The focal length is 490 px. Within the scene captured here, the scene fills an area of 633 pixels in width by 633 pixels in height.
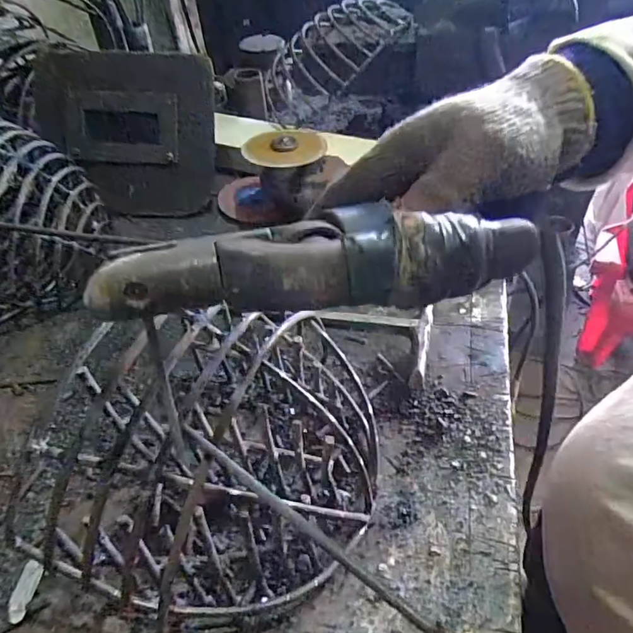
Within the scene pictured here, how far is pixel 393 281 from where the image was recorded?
0.583ft

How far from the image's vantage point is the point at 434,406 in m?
0.397

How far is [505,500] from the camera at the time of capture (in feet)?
1.092

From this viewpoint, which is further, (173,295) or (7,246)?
(7,246)

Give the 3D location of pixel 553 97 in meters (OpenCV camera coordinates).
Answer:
(0.119, -0.110, 0.244)

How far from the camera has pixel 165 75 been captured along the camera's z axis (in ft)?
1.898

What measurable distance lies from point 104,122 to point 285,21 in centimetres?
90.6

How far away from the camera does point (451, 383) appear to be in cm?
41.1

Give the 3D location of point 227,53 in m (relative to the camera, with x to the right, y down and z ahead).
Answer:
(-0.253, -0.746, 1.384)

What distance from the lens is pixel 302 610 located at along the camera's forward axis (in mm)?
296

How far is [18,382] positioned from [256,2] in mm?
1185

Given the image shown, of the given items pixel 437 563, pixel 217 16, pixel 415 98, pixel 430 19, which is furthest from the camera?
pixel 217 16

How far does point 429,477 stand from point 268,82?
63.5 cm

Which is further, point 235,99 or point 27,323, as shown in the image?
point 235,99

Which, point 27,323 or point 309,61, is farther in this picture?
point 309,61

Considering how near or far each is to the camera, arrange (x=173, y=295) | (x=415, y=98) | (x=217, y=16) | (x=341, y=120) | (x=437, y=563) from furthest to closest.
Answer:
(x=217, y=16) → (x=341, y=120) → (x=415, y=98) → (x=437, y=563) → (x=173, y=295)

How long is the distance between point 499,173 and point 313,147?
34.4cm

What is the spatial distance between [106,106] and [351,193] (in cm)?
45.9

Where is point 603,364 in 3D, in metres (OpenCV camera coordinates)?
(0.895, 0.148, 1.519)

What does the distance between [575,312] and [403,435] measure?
1.594 meters

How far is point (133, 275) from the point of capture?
18.1 cm

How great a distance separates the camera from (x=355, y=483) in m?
0.355

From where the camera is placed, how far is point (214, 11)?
50.40 inches
